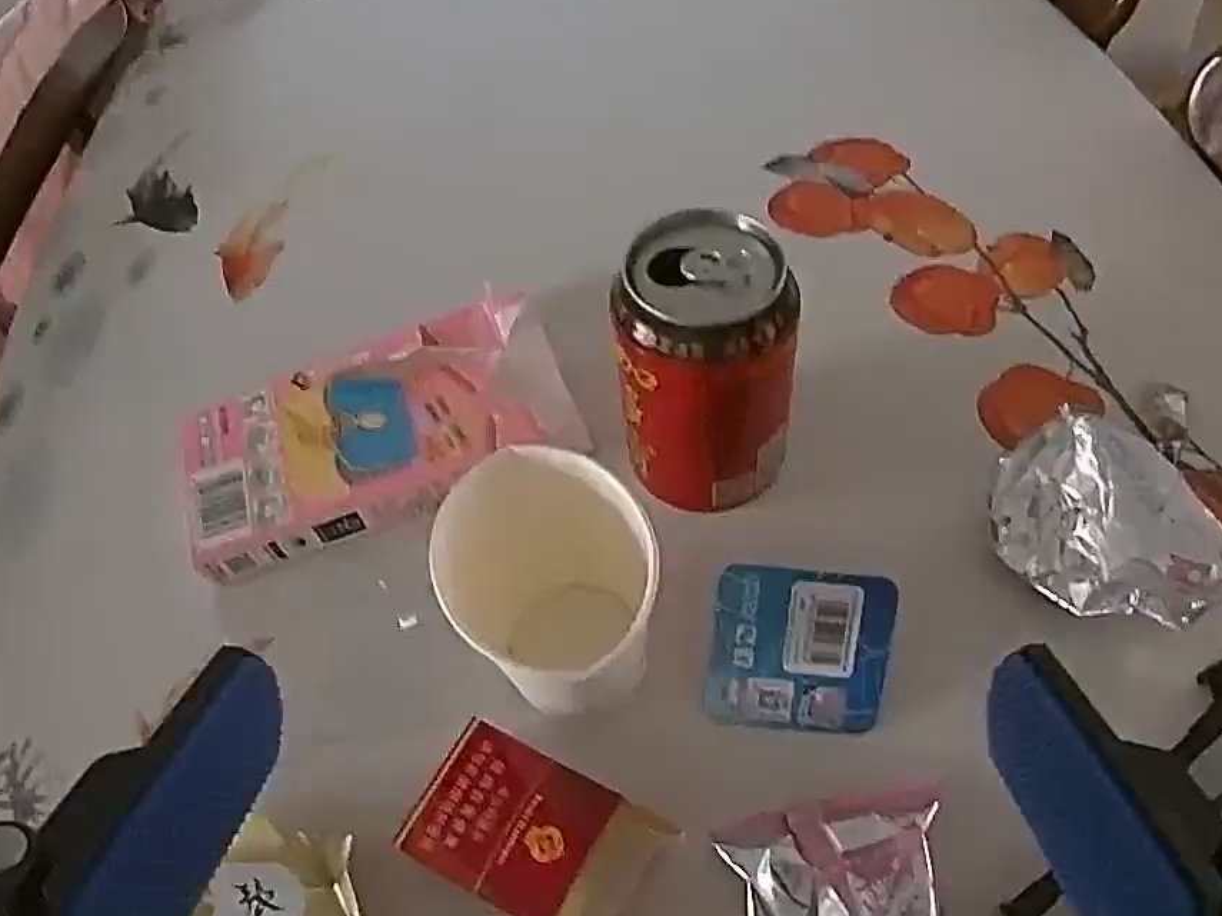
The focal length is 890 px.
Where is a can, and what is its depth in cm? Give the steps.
Location: (706, 292)
Opposite edges: (619, 360), (793, 360)
Size in pixels = 793 − 619 = 174 px
True size ≈ 5.7 cm
Depth = focal length × true size / size in pixels = 890 × 5.7 / 174 = 29.2 cm
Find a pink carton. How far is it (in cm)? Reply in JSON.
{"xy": [349, 446], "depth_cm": 35.9}
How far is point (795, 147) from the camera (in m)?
0.51
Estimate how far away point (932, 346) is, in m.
0.41
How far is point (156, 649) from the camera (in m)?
0.33
